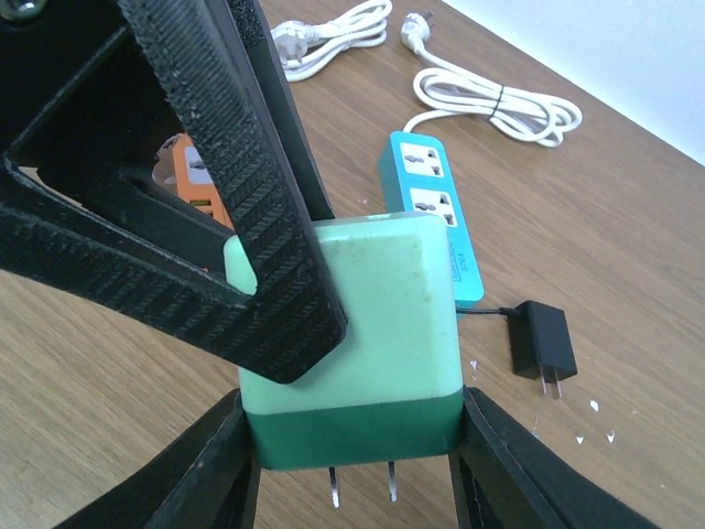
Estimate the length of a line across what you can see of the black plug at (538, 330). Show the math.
True size: about 5.6 cm
Opposite edges: (534, 301), (547, 383)
Size in the image = sqrt((547 - 534)^2 + (383 - 301)^2) = 83 px
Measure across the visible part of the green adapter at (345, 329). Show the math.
True size: about 4.6 cm
Opposite edges: (335, 220), (359, 463)
Size in the image = sqrt((359 - 335)^2 + (463 - 220)^2) = 244 px
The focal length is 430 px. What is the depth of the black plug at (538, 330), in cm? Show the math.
Distance from the camera = focal length * true size / size in the image = 430 * 5.6 / 83 = 29.0 cm
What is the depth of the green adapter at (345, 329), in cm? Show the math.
Distance from the camera = focal length * true size / size in the image = 430 * 4.6 / 244 = 8.1 cm
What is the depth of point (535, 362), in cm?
28.3
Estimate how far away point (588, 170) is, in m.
0.470
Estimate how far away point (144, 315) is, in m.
0.066
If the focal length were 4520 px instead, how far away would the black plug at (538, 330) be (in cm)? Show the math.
Distance from the camera = focal length * true size / size in the image = 4520 * 5.6 / 83 = 305.0 cm
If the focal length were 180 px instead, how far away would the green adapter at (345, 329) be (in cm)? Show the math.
Distance from the camera = focal length * true size / size in the image = 180 * 4.6 / 244 = 3.4 cm
